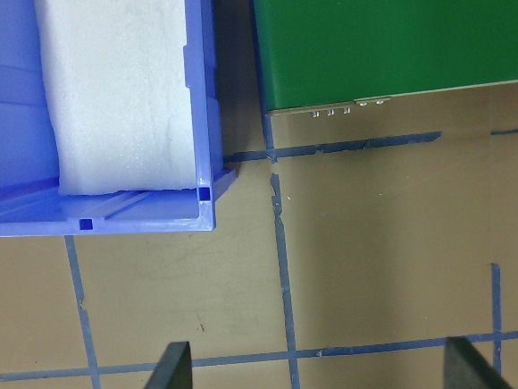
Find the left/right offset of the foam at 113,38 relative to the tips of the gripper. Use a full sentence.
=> In the left-right direction, the foam at 113,38 is displaced from the claw by 17 cm left.
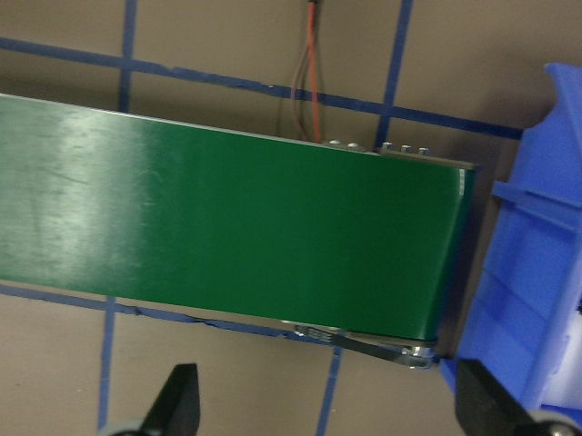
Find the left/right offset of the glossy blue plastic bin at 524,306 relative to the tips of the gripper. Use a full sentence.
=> In the left-right direction, the glossy blue plastic bin at 524,306 is displaced from the claw by 17 cm right.
